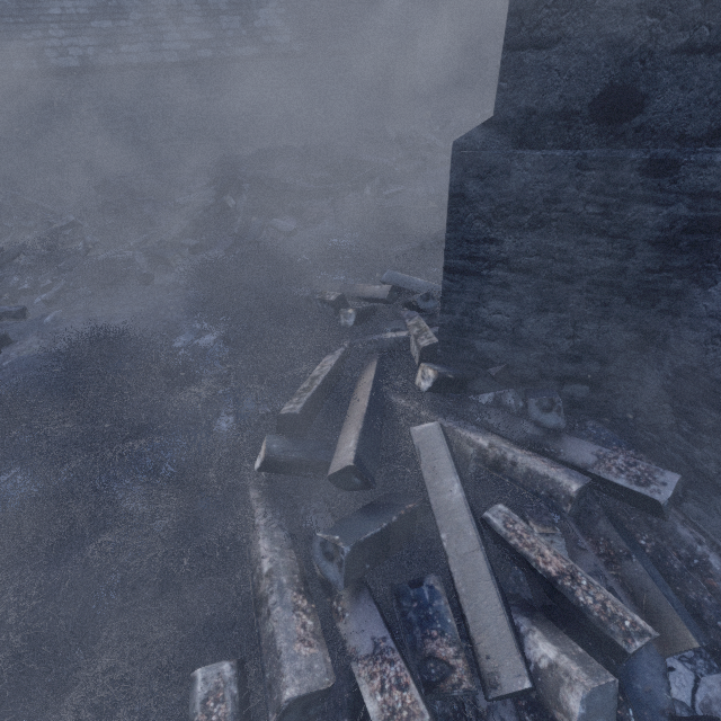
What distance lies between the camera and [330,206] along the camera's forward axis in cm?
796

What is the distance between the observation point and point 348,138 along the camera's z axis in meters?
13.2

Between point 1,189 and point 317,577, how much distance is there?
15.2 metres

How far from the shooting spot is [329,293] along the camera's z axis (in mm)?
4238

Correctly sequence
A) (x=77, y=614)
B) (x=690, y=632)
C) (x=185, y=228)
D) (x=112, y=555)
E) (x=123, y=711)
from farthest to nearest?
(x=185, y=228), (x=112, y=555), (x=77, y=614), (x=690, y=632), (x=123, y=711)

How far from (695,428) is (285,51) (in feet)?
49.4

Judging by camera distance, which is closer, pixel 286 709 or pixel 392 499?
pixel 286 709

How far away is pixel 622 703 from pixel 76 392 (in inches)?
173

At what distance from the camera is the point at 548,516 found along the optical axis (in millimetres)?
2379

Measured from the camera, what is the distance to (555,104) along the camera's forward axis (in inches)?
72.9

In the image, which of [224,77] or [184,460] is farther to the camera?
[224,77]

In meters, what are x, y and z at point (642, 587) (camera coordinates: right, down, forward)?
(1.60, 1.29, 2.04)

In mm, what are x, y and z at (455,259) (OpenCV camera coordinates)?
(680, -721, 2576)

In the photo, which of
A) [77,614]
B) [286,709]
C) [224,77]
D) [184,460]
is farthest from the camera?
[224,77]

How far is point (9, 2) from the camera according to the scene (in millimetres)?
9898

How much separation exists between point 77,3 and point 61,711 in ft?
53.2

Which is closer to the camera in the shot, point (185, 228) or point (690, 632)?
point (690, 632)

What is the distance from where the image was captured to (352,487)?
7.61 ft

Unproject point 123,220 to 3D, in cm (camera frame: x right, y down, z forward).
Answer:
(-463, -274, 704)

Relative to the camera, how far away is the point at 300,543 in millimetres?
2459

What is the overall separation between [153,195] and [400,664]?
30.9 feet

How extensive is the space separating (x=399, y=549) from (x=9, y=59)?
50.1 feet

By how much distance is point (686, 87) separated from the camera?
5.37ft
